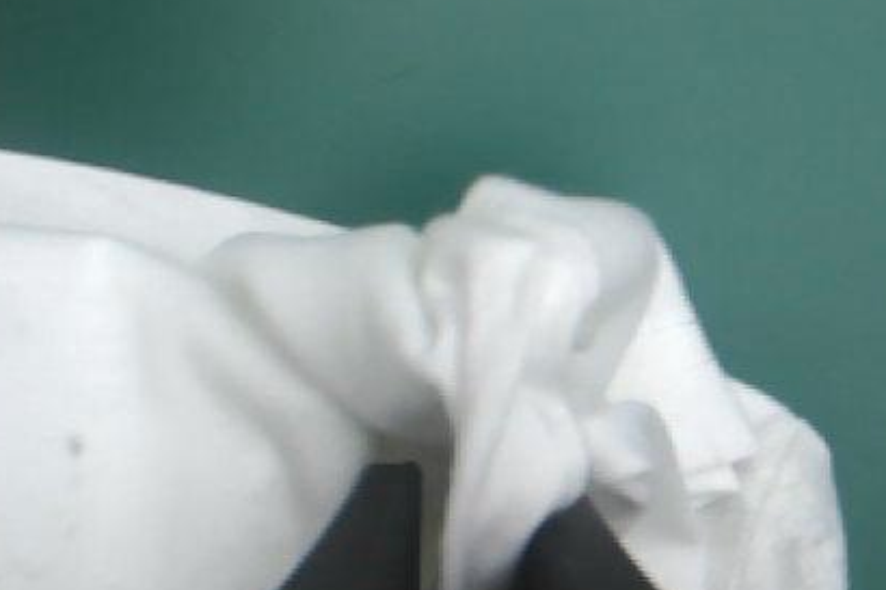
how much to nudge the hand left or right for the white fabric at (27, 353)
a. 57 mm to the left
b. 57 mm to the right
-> a
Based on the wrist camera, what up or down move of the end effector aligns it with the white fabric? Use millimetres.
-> 12 mm up
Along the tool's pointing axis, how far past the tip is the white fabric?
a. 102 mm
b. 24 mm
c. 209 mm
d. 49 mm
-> b
